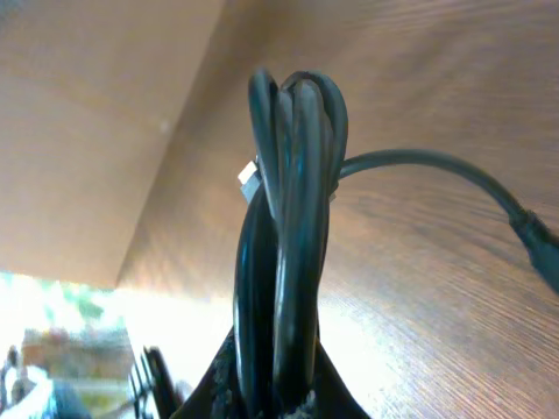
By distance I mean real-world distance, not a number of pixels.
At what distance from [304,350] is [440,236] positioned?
0.216 meters

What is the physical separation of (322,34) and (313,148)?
43.8cm

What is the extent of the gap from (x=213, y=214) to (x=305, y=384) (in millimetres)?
514

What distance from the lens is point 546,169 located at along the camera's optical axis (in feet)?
0.699

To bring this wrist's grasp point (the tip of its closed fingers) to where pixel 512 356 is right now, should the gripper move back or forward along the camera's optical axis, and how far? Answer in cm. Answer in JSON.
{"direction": "forward", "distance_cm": 10.6}

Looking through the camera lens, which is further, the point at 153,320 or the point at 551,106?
the point at 153,320

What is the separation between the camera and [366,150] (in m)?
0.338

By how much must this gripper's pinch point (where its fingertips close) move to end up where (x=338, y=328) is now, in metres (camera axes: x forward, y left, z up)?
(0.212, -0.048, -0.062)

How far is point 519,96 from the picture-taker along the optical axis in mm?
238

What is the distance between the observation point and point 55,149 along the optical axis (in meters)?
0.773

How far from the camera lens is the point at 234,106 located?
625mm

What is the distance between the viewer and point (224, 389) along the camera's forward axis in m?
0.061

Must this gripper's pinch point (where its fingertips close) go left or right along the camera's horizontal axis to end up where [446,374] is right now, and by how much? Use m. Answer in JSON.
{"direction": "right", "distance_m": 0.101}

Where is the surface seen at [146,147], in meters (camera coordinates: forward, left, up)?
(0.856, 0.302, 0.141)

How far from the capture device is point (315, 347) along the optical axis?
0.070 meters

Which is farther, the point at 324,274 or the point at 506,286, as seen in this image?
the point at 324,274

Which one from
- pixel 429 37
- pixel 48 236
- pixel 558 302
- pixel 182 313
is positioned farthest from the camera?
pixel 48 236

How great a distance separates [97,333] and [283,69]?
2.411 m

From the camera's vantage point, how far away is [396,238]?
0.936 feet

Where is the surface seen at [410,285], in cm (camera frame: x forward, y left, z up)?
(26.4, -9.2, -5.3)

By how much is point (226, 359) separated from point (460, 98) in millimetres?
271

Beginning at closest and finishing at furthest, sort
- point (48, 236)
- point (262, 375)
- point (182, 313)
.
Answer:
1. point (262, 375)
2. point (182, 313)
3. point (48, 236)

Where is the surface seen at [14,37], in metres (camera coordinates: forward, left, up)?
(0.691, 0.490, 0.318)

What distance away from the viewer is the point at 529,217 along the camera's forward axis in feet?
0.701

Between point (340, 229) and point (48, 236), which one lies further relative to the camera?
point (48, 236)

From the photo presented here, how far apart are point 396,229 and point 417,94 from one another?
4.49 inches

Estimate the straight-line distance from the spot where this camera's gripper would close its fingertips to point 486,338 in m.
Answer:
0.172
